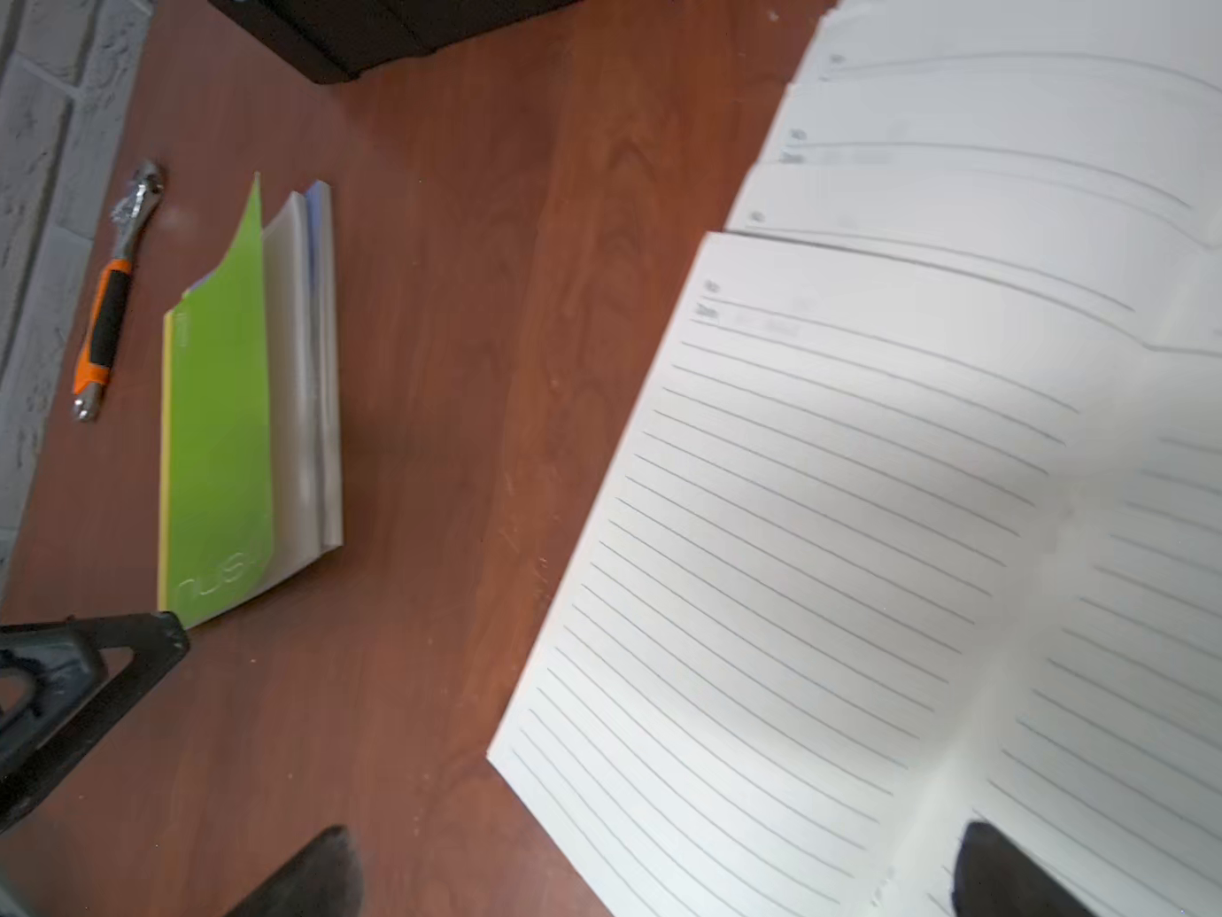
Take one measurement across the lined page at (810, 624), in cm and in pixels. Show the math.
Physical size ≈ 12.8 cm
Endpoints: (587, 524), (957, 691)
Size in the image = sqrt((957 - 587)^2 + (691 - 524)^2) = 406 px
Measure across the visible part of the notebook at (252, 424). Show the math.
Physical size ≈ 21.7 cm
Endpoints: (250, 598), (256, 182)
Size in the image = sqrt((256 - 250)^2 + (598 - 182)^2) = 416 px
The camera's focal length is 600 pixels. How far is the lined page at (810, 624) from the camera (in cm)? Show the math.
Depth = focal length * physical size / size in the image = 600 * 12.8 / 406 = 18.9 cm
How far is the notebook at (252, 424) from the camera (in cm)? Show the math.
Depth = focal length * physical size / size in the image = 600 * 21.7 / 416 = 31.3 cm
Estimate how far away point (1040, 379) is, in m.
0.159
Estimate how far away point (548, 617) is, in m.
0.224
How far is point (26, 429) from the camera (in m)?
0.539
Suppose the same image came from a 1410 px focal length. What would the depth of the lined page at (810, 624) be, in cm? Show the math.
Depth = focal length * physical size / size in the image = 1410 * 12.8 / 406 = 44.5 cm
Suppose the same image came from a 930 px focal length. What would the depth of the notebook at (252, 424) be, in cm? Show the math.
Depth = focal length * physical size / size in the image = 930 * 21.7 / 416 = 48.5 cm
